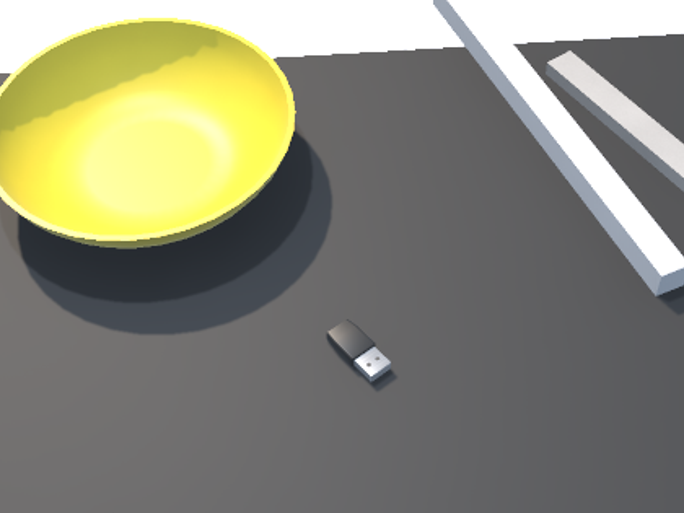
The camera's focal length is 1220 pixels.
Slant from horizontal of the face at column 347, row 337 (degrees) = 1
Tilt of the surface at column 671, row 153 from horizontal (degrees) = 1
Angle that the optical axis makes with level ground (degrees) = 51
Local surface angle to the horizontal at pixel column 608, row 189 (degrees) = 1
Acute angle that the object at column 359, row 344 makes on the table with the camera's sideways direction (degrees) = 51
